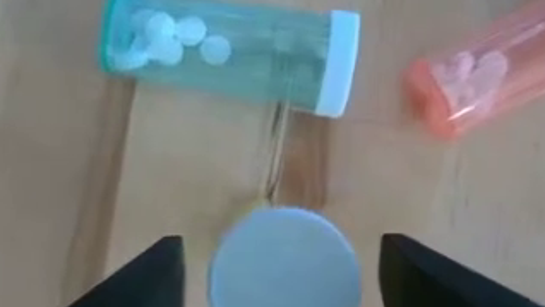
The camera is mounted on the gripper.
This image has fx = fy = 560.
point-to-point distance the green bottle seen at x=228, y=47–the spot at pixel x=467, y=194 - 78 millimeters
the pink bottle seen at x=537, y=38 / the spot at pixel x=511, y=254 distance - 61 millimeters
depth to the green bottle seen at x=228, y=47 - 150 millimeters
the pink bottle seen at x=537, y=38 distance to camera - 159 millimeters
